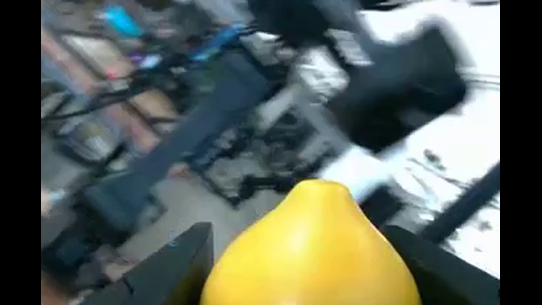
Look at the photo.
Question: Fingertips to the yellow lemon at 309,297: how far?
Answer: About 4.0 cm

